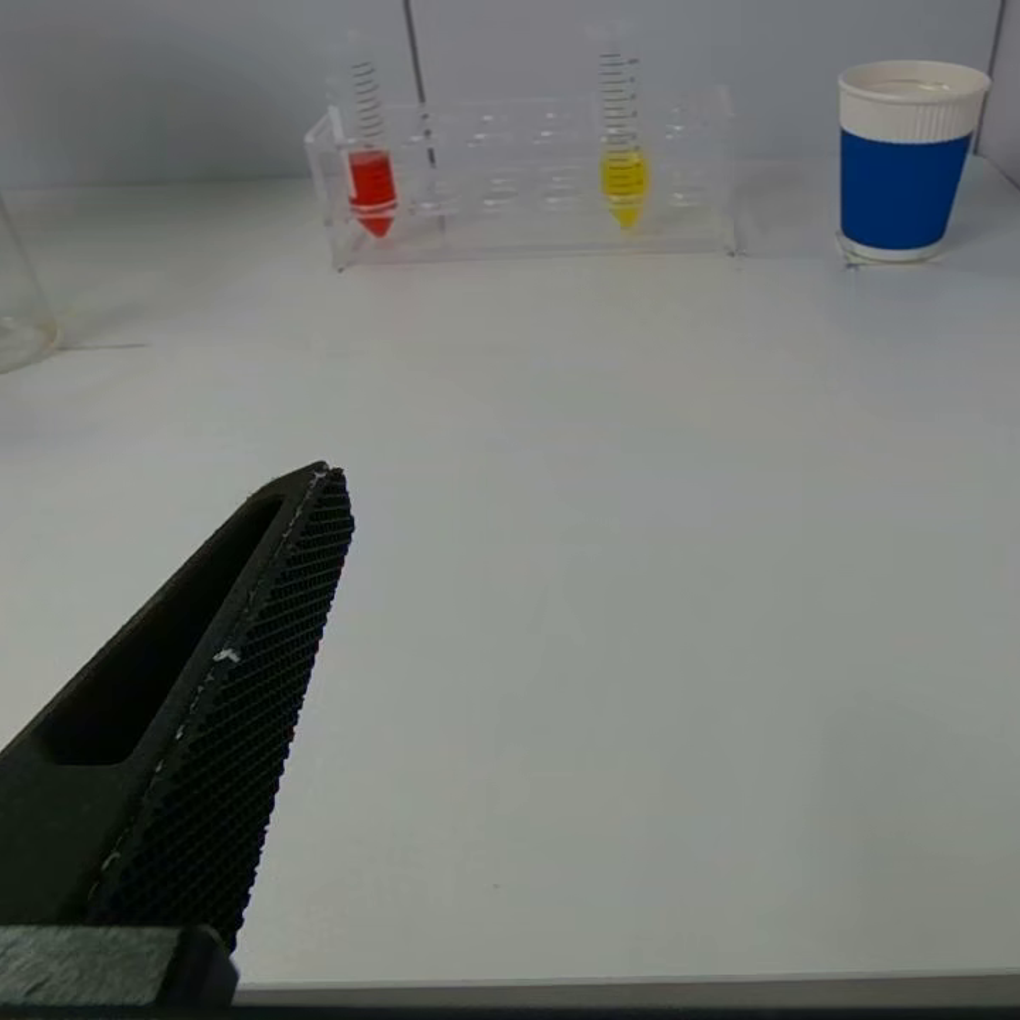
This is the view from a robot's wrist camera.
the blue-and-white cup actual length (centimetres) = 11.1
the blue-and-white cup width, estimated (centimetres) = 6.4
